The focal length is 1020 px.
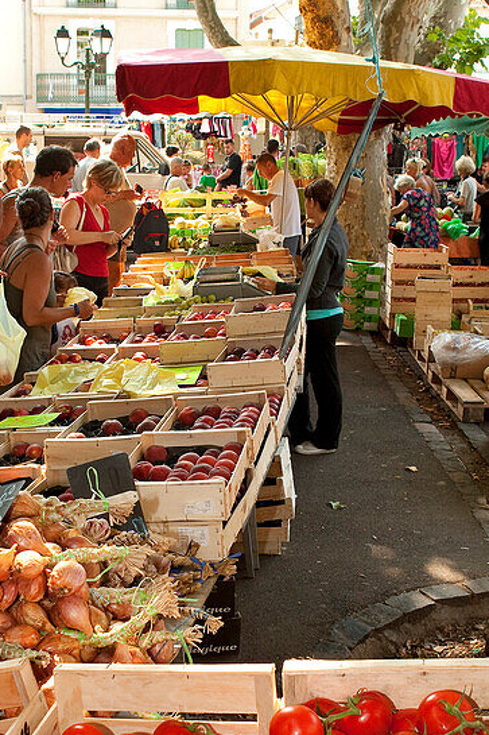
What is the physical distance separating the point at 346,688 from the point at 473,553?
4126 millimetres

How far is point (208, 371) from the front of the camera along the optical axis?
18.8 feet

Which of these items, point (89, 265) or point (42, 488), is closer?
point (42, 488)

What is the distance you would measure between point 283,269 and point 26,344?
432 cm

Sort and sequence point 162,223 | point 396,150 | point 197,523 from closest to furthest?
point 197,523 < point 162,223 < point 396,150

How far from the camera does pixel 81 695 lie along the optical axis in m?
2.55

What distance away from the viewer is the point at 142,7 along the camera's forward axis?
4625 cm

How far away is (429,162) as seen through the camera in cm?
3109

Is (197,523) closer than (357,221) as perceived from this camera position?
Yes

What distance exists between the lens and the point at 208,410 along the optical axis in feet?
16.9

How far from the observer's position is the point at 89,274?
30.3ft

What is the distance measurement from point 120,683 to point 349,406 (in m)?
7.95

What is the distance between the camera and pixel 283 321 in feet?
22.3

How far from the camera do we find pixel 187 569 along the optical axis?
11.9 ft

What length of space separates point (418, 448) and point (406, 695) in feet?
21.1

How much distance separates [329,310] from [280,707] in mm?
6015

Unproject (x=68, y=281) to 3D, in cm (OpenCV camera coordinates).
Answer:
(-147, -71, 850)

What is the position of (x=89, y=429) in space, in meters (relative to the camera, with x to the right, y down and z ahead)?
(-0.74, 0.30, 4.84)

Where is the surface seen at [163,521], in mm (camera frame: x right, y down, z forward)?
(-301, 571, 3755)

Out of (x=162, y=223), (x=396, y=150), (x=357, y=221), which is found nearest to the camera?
(x=162, y=223)

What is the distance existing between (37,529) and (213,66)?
6576 millimetres

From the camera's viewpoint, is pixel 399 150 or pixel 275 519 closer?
pixel 275 519

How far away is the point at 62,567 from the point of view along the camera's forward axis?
306cm
